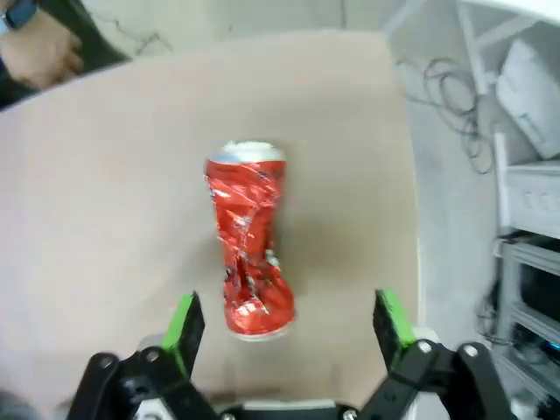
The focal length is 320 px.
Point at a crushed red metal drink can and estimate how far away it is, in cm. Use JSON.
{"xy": [246, 171], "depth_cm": 18.1}
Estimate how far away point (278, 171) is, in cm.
18.8
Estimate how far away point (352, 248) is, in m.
0.243
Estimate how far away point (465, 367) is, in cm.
8.1
